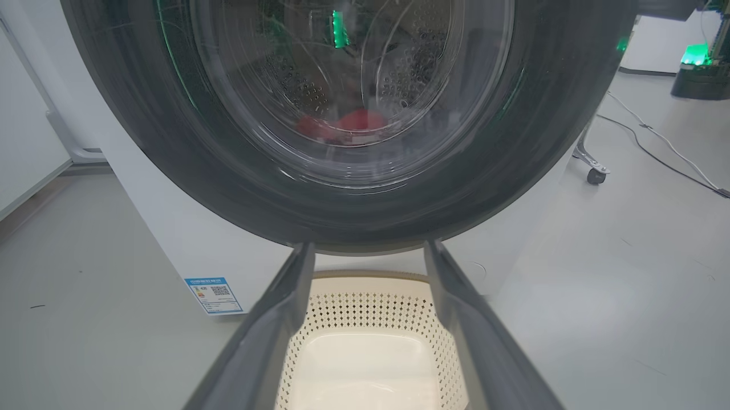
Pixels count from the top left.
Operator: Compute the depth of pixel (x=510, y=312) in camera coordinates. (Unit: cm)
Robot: 52.0 cm
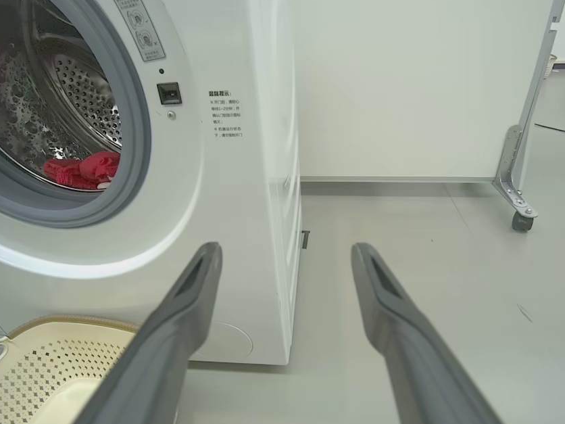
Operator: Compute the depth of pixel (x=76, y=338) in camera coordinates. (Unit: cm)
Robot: 48.9 cm
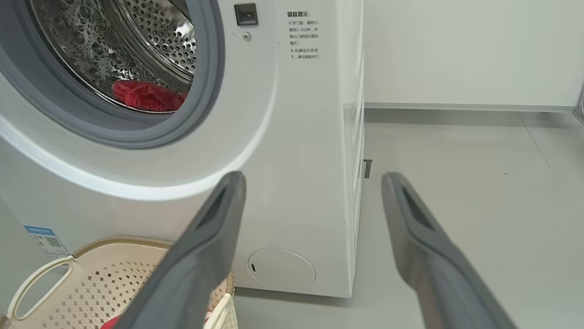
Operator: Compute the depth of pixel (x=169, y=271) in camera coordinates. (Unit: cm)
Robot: 7.1 cm
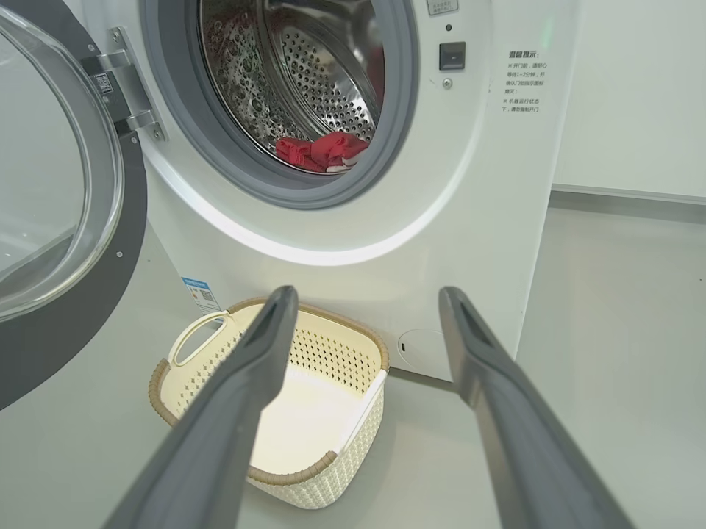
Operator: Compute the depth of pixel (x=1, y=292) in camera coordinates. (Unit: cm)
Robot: 33.5 cm
